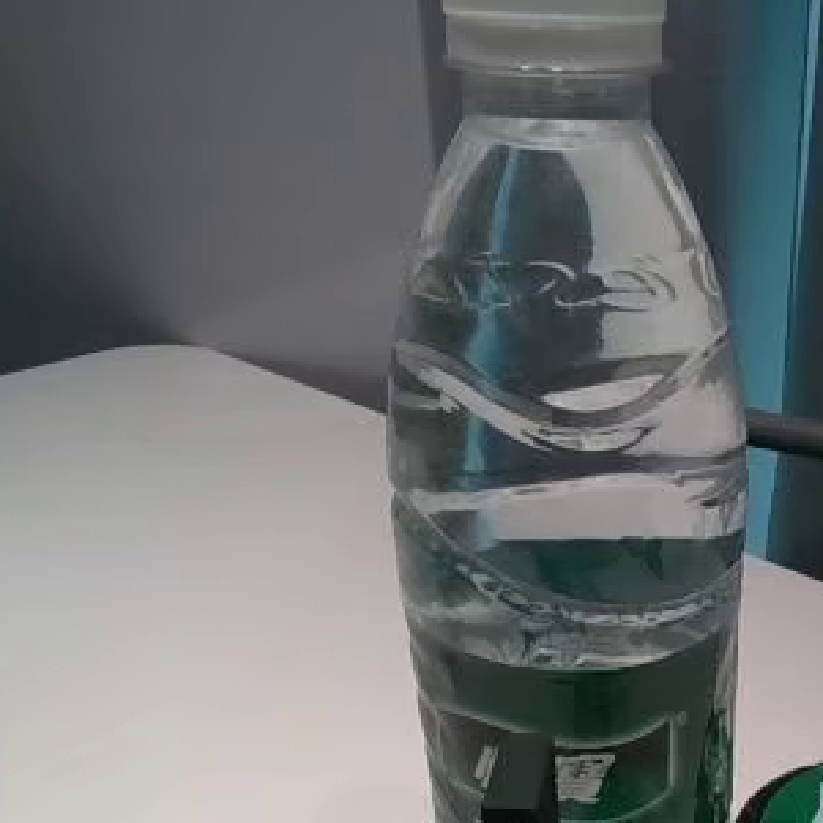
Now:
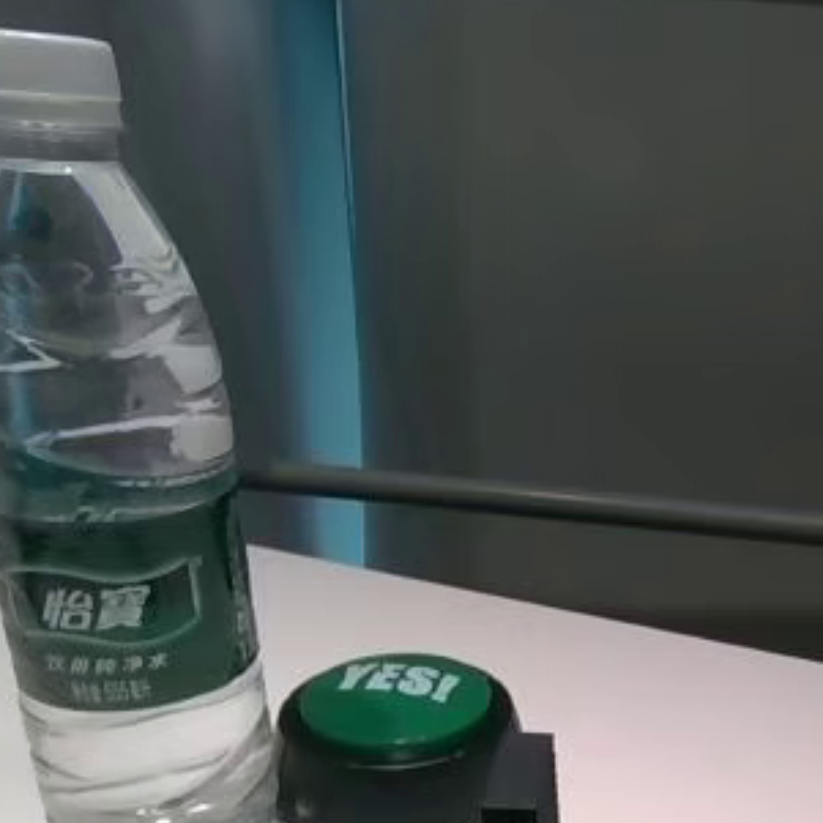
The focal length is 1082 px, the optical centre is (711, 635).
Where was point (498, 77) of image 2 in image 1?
out of view
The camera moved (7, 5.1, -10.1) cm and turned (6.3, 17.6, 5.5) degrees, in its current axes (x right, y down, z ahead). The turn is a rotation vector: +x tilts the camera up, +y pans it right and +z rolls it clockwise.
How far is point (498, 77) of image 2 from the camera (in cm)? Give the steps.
Same point in image 1: out of view, so can't triangulate
Depth ≈ 62.6 cm
